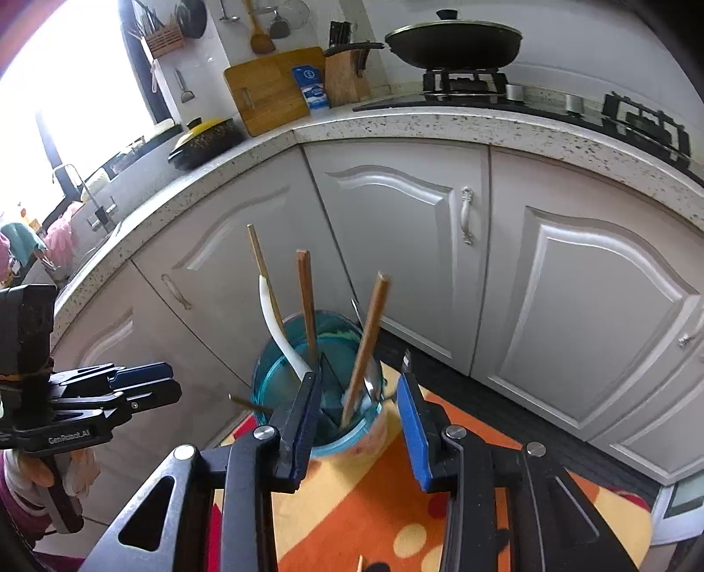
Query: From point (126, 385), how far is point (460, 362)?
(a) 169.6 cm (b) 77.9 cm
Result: (b) 77.9 cm
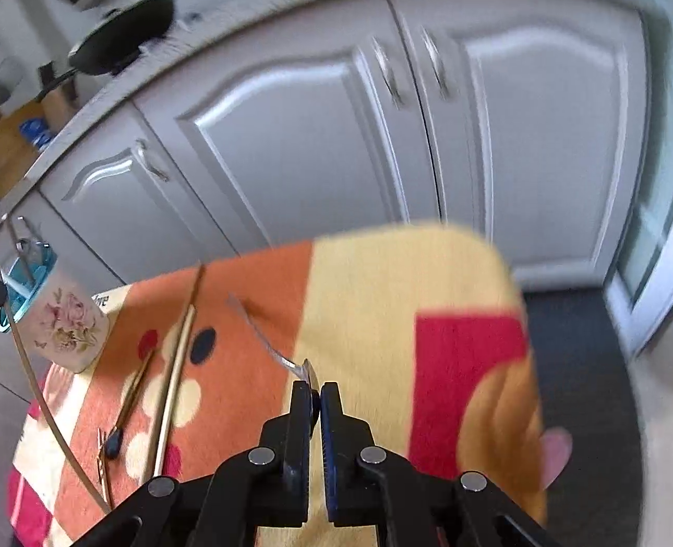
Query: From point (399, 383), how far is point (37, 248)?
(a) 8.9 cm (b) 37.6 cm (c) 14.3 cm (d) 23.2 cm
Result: (b) 37.6 cm
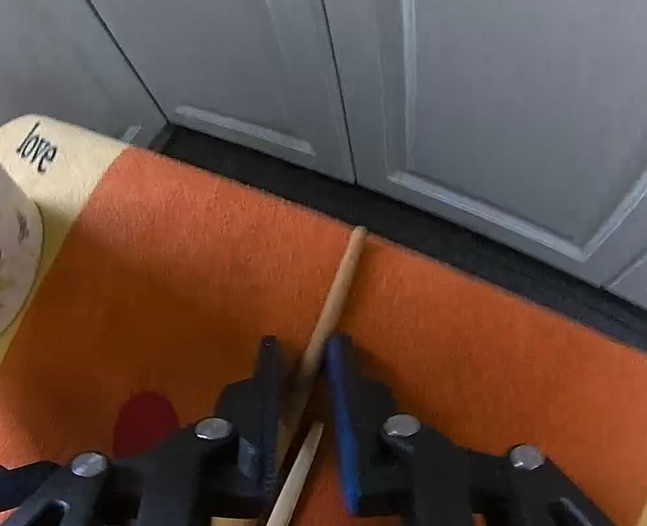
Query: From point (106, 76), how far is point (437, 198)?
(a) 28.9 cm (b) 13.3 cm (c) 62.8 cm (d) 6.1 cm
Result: (c) 62.8 cm
